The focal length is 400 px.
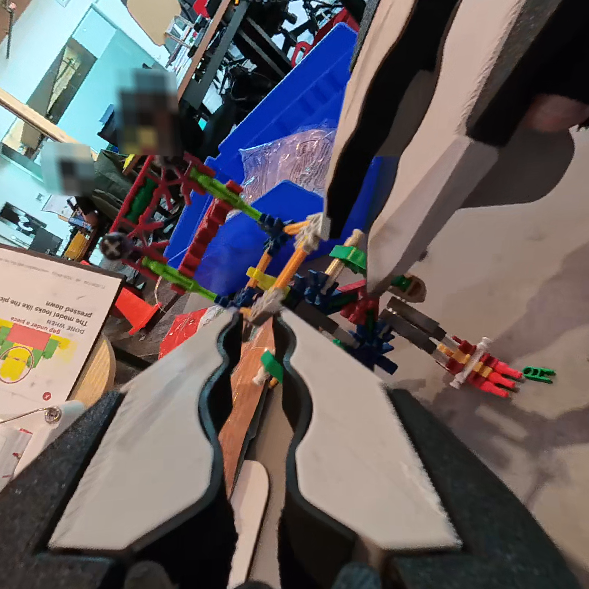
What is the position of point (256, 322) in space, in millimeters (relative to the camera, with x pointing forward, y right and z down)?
(148, -15, 11)

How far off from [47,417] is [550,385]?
0.30m

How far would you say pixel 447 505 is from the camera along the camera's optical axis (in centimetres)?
6.7

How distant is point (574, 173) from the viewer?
0.929 feet

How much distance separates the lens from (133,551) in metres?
0.06

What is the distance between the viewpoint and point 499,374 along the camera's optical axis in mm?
232

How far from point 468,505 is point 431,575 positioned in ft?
0.05

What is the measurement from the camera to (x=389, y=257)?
6.00 inches

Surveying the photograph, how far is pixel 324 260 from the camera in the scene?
17.59 inches

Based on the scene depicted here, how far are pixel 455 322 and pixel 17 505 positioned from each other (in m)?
0.27

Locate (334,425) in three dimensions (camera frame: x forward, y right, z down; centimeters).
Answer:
(8.3, 0.8, 2.8)

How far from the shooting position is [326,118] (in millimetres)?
532

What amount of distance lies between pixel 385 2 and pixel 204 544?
0.621ft

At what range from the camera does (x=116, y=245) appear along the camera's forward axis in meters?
0.14

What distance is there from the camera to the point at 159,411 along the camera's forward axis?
84 mm

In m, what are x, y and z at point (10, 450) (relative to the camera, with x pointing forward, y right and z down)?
(0.237, -0.187, 0.102)
